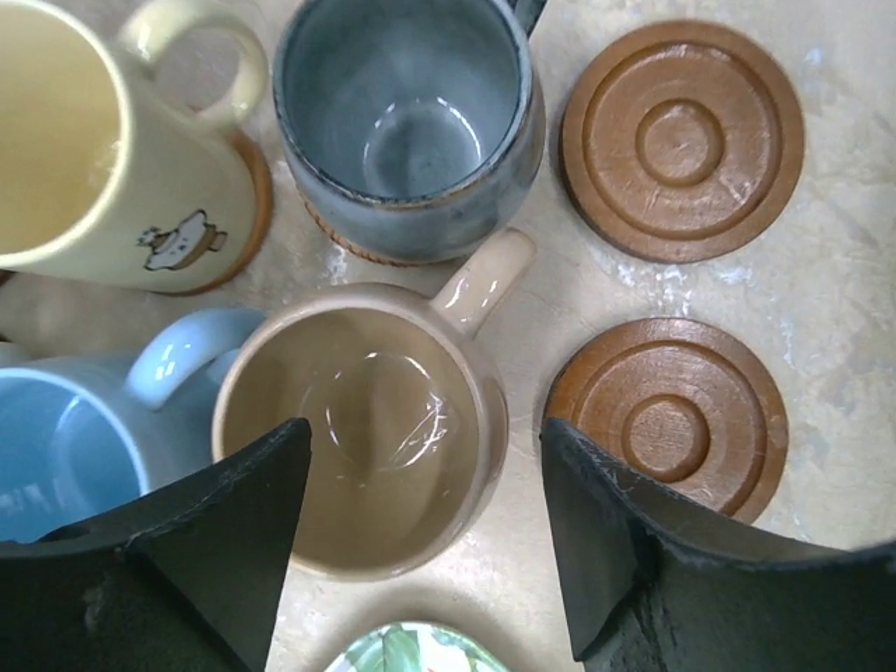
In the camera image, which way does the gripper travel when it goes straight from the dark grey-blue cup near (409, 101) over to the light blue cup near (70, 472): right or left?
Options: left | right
left
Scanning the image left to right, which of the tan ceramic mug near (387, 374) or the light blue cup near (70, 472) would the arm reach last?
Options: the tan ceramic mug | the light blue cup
the tan ceramic mug
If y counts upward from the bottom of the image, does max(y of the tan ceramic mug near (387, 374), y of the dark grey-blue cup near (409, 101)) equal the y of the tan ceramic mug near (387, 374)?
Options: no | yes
no
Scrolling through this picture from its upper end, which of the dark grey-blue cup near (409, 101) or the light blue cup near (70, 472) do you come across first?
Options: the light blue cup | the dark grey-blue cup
the dark grey-blue cup
